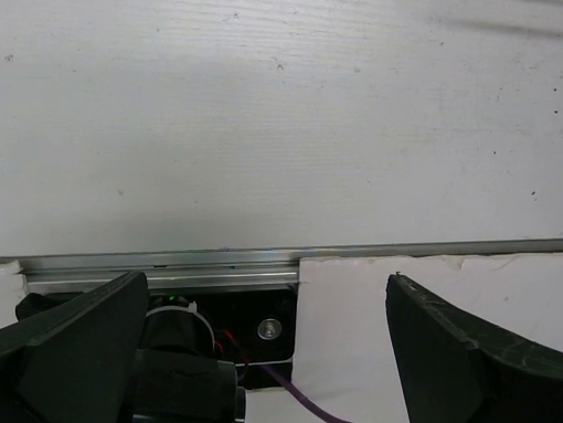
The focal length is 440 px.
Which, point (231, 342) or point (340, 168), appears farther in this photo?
point (231, 342)

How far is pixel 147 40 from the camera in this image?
10.99 inches

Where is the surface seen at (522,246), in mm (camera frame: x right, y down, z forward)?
(212, 31, 378)

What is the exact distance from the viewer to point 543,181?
1.179ft

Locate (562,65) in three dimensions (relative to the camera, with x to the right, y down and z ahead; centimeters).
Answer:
(21.2, -10.9, 33.0)

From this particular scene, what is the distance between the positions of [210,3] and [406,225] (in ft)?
0.712

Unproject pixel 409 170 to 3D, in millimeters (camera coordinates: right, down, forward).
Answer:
(98, -31, 337)

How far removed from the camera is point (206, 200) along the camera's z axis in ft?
1.044

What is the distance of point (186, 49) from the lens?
284 millimetres

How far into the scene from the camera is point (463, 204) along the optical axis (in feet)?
1.160

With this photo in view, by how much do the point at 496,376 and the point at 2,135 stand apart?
0.314 m

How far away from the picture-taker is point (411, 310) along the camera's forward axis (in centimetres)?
11.9

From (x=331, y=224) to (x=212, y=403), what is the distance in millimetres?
168

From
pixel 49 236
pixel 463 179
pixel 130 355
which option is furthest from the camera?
pixel 463 179

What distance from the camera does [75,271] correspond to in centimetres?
32.1

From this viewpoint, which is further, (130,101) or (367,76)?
(367,76)

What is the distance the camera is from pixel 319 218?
0.337 m

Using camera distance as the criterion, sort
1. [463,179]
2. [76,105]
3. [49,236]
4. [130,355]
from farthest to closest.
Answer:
[463,179] > [49,236] > [76,105] > [130,355]

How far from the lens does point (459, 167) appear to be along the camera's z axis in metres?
0.343

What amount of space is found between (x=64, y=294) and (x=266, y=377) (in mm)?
181

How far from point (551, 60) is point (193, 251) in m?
0.304

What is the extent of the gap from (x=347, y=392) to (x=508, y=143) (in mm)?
256

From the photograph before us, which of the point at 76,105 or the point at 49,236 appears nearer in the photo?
the point at 76,105
